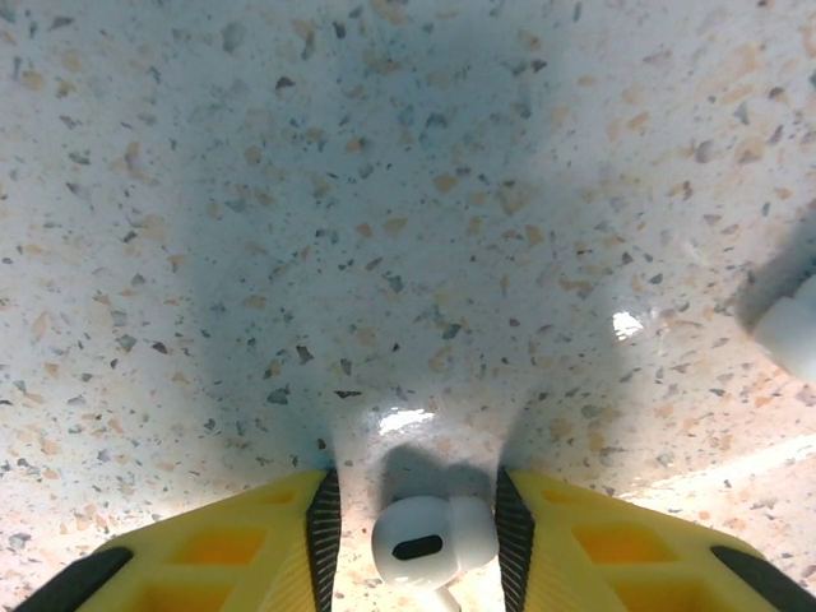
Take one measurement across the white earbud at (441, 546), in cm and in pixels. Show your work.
True size ≈ 2.0 cm
Endpoints: (380, 516), (481, 565)
Size in the image = √((481 - 380)² + (565 - 516)²) = 112 px
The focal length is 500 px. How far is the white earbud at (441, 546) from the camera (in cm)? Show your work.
Depth = focal length × true size / size in the image = 500 × 2.0 / 112 = 8.9 cm
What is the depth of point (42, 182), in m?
0.072
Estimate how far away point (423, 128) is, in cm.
6.6
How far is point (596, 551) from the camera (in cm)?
7.0
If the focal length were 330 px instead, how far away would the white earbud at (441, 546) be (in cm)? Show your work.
Depth = focal length × true size / size in the image = 330 × 2.0 / 112 = 5.9 cm
